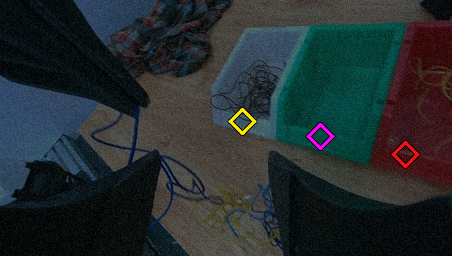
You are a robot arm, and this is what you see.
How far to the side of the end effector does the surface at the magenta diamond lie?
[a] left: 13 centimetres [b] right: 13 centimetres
b
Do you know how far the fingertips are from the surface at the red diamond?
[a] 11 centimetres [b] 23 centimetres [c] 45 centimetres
b
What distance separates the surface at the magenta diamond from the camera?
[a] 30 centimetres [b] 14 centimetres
a
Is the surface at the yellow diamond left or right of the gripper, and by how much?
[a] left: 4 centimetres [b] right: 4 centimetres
b
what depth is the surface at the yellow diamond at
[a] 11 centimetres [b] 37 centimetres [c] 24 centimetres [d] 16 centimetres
b
